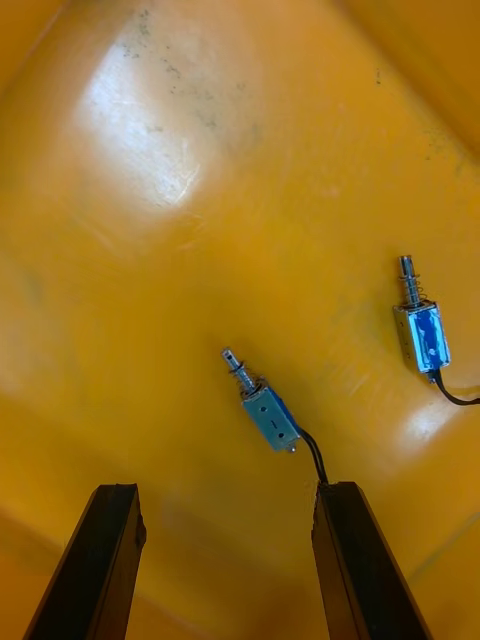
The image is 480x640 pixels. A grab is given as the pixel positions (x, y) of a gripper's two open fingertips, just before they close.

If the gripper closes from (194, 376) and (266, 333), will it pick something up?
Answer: No

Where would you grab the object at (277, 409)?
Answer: [[225, 418], [293, 372]]

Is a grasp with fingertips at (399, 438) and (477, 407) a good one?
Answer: No

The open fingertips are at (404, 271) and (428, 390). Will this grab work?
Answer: No

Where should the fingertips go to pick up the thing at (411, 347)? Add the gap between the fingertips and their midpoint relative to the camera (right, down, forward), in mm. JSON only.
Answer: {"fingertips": [[379, 352], [455, 321]], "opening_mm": 39, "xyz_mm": [88, 13, 183]}

